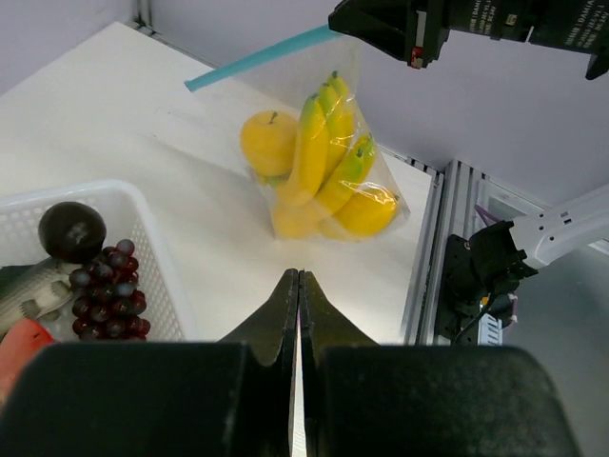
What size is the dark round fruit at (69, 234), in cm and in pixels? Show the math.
Physical size ≈ 6.3 cm
Edge pixels: (61, 260), (81, 204)
Size in pixels = √((81 − 61)² + (260 − 204)²) = 59 px
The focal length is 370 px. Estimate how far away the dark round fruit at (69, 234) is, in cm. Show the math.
Depth = focal length × physical size / size in pixels = 370 × 6.3 / 59 = 39.5 cm
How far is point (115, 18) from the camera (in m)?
0.72
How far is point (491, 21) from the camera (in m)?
0.24
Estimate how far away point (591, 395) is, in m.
0.59
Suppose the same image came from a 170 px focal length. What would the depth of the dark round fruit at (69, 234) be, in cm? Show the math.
Depth = focal length × physical size / size in pixels = 170 × 6.3 / 59 = 18.2 cm
